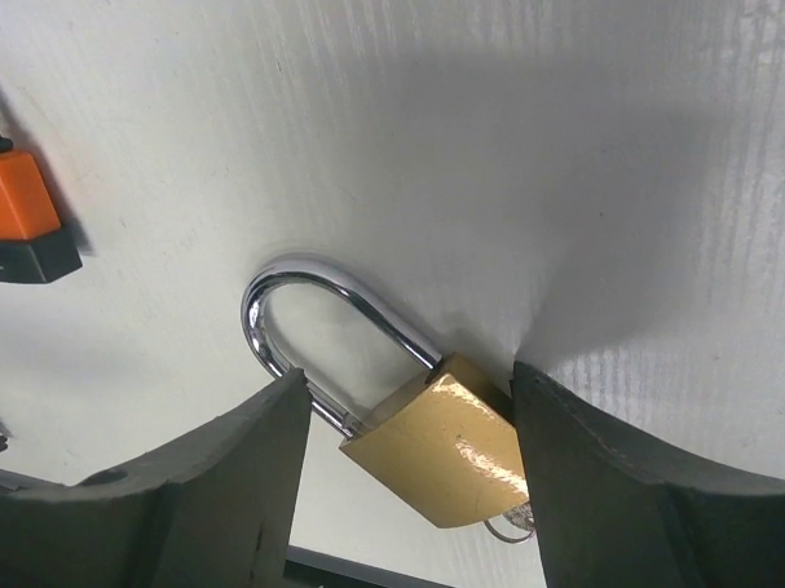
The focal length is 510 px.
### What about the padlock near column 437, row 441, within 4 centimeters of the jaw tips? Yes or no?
Yes

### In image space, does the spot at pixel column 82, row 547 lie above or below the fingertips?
Below

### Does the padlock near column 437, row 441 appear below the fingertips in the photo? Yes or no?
Yes

